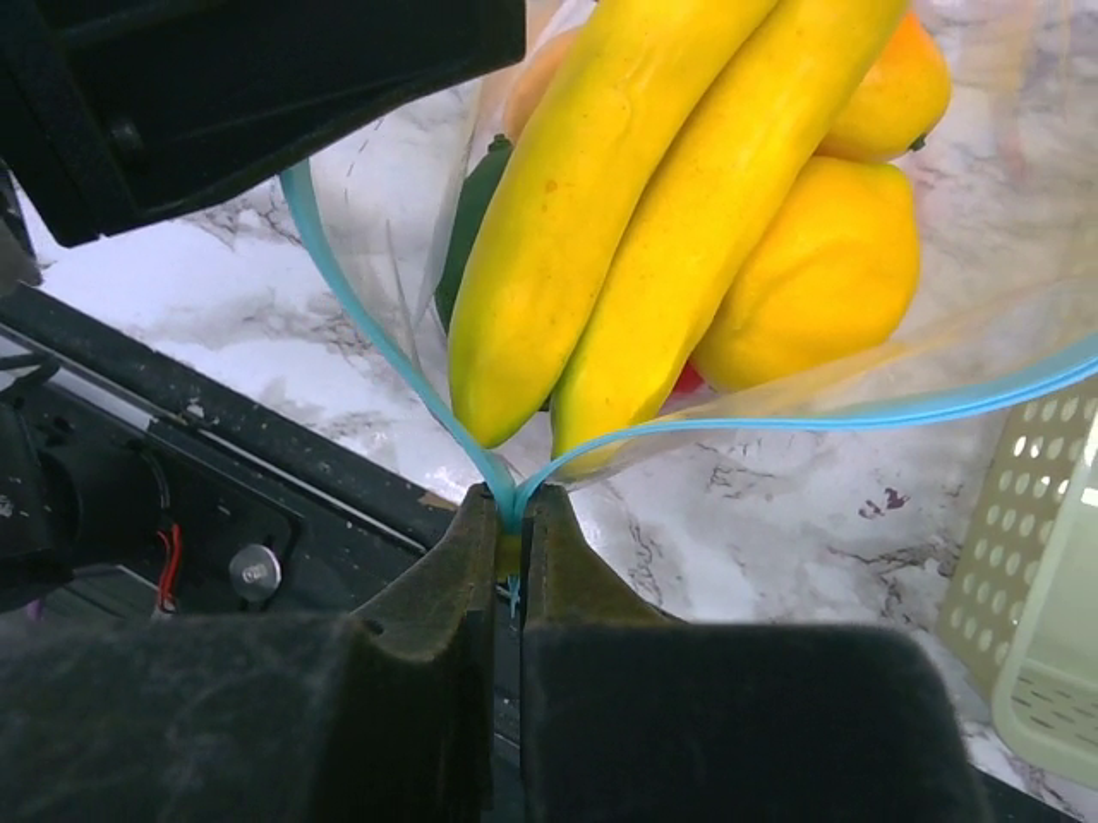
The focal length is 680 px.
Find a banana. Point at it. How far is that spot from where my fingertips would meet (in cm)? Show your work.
Where the fingertips would meet: pixel (527, 504), depth ≈ 14.9 cm
Banana: pixel (645, 59), depth ≈ 15.2 cm
Forward = object depth - fingertip depth = 15.2 - 14.9 = 0.3 cm
Right of the fingertips ≈ 2.7 cm
Down from the fingertips ≈ -10.1 cm
Straight-line distance = √(forward² + right² + down²) = √(0.3² + 2.7² + (-10.1)²) = 10.5 cm
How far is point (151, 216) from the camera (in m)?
0.094
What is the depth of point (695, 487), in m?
0.319
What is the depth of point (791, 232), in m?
0.185
